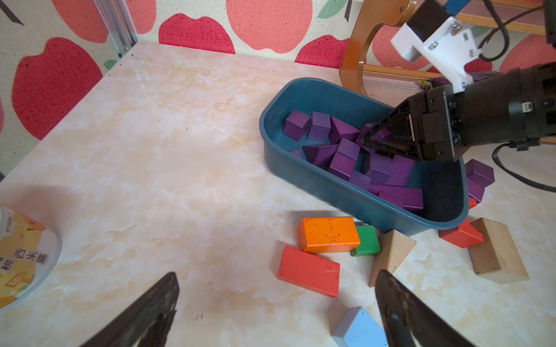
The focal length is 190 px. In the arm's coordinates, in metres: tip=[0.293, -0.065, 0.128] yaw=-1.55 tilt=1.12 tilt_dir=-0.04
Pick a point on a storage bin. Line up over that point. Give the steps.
Storage bin: at (303, 177)
Going straight down, the gripper lands at: (260, 302)
Error right in the picture ≈ 0.044 m
Error up in the picture ≈ 0.117 m
Picture right, in the arm's axes = (cos(yaw), sin(yaw)) = (cos(-1.55), sin(-1.55)) = (0.021, -1.000)
Picture up, in the arm's axes = (-sin(yaw), cos(yaw)) = (1.000, 0.021)
Move = error right × picture right + error up × picture up = 0.044 × (0.021, -1.000) + 0.117 × (1.000, 0.021) = (0.118, -0.042) m
Target = tip + move = (0.293, -0.065) + (0.118, -0.042) = (0.411, -0.107) m
Length of the move = √(0.118² + (-0.042)²) = 0.125 m
Lined up already (within 0.02 m)? 0.125 ≥ 0.02, so no
